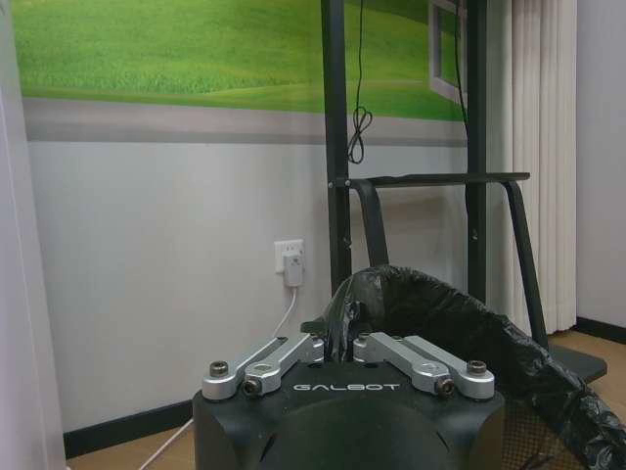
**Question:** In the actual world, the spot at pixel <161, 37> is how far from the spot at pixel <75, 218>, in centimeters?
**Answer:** Approx. 44.8 cm.

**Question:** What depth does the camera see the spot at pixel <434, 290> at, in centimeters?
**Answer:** Approx. 29.1 cm.

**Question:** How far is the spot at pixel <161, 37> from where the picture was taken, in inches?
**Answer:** Approx. 34.2 in.

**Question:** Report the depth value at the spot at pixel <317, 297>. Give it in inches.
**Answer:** Approx. 43.7 in.

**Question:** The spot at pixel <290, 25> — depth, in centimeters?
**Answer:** Approx. 100.5 cm.

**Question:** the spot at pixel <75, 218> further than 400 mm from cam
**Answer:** Yes.

